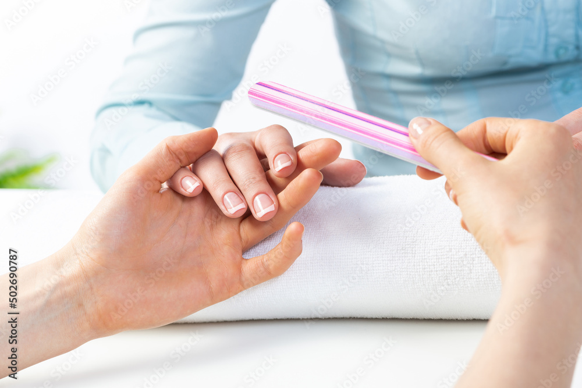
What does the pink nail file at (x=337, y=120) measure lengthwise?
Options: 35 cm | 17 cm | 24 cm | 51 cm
17 cm
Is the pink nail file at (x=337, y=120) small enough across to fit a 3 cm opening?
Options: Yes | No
Yes
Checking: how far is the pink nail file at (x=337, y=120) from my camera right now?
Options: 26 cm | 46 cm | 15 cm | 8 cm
46 cm
